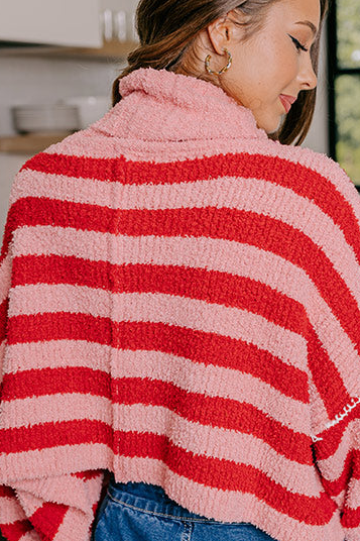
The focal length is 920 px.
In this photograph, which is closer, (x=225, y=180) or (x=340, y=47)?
(x=225, y=180)

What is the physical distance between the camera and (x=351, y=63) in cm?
588

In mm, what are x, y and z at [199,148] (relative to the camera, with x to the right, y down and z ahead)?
(19, -117, 897)

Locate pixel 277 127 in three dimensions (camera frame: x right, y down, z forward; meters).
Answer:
(0.11, -0.17, 1.08)

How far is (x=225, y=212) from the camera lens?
874mm

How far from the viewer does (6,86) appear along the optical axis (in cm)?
384

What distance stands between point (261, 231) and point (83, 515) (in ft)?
1.34

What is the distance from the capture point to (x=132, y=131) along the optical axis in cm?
95

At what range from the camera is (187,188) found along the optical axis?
889mm

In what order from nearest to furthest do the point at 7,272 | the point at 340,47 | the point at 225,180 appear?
1. the point at 225,180
2. the point at 7,272
3. the point at 340,47

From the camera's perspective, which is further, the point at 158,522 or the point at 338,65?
the point at 338,65

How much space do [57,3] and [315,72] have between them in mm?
2320

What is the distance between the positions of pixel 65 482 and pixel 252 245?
1.18 feet

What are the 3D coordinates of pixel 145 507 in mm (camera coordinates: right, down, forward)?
(-37, 251, 967)

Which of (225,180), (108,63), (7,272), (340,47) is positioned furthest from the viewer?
(340,47)

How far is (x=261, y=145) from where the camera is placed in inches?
34.7

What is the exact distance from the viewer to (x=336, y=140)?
238 inches

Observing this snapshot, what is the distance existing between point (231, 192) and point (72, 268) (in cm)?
21

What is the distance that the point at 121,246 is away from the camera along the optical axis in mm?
930

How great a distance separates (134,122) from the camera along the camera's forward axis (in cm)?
95

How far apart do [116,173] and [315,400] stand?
30 centimetres

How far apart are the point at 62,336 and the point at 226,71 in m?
0.33

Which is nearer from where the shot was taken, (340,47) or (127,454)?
(127,454)
